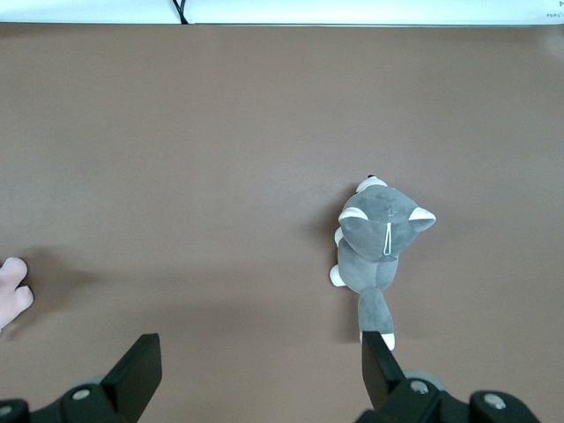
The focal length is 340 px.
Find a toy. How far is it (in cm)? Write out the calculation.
Pixel: (16, 299)
Opposite edges: (16, 258), (16, 316)
Size in pixels = 316 - 258 = 58 px
Real size ~ 9.9 cm
Depth = focal length * real size / size in pixels = 340 * 9.9 / 58 = 58.0 cm
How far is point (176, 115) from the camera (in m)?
0.626
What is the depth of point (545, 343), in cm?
64.2
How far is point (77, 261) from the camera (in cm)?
61.3
